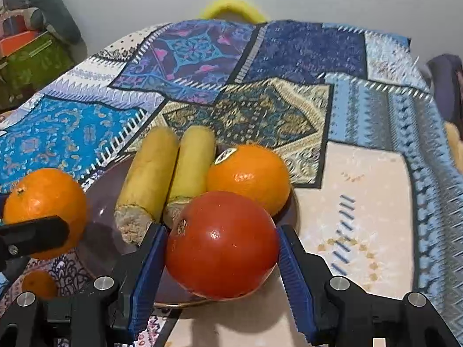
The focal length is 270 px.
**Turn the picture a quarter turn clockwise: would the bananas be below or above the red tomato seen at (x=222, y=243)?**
Above.

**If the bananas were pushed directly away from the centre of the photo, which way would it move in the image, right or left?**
Left.

